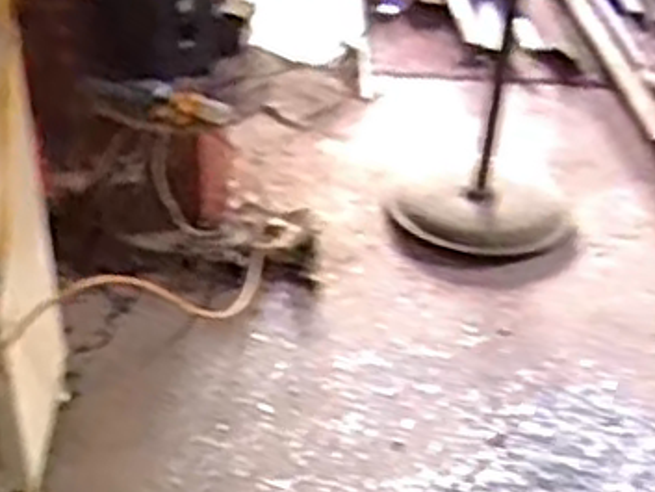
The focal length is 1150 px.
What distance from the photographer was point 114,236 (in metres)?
2.682

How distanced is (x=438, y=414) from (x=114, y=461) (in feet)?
2.122

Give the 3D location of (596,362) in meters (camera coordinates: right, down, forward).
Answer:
(0.572, 0.250, 2.443)

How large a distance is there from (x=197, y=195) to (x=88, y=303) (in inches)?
17.08

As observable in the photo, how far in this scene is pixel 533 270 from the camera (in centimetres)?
273.9

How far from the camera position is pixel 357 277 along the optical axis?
8.792 feet

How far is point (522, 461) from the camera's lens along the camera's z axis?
218.7cm

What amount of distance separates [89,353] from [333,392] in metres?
0.516

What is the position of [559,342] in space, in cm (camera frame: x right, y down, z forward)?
(50.2, 21.1, 249.2)

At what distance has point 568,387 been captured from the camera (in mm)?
2401

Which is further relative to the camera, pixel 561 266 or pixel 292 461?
pixel 561 266

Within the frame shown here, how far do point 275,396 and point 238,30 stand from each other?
904 mm

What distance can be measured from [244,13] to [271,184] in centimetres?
48.7

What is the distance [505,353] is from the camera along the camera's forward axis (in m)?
2.469

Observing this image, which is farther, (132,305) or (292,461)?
(132,305)

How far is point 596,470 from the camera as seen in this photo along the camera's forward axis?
86.18 inches

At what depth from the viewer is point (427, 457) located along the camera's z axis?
2.188 meters

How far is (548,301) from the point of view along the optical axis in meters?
2.610

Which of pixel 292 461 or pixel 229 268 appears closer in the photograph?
pixel 292 461

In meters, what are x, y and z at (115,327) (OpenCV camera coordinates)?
(-0.454, 0.177, 2.468)

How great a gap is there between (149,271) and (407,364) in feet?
2.223
